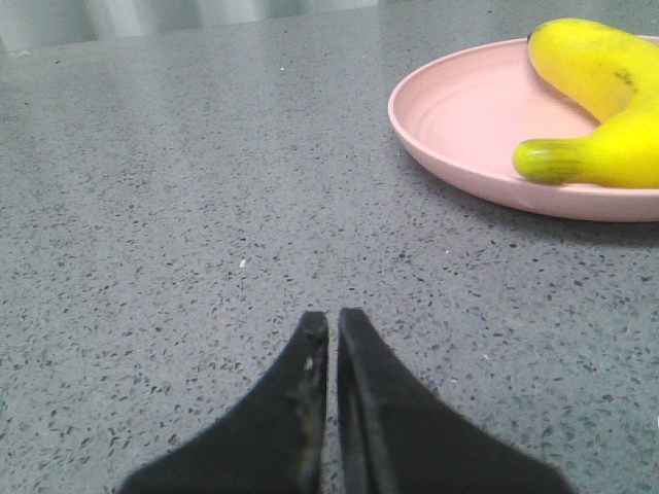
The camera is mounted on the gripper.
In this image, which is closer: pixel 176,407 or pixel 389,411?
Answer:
pixel 389,411
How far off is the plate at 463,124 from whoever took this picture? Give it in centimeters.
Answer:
30.4 cm
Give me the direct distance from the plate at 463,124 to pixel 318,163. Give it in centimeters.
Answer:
9.0 cm
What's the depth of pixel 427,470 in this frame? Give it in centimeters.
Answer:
5.4 cm
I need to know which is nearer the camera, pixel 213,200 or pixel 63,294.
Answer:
pixel 63,294
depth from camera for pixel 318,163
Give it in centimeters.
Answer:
29.4 cm
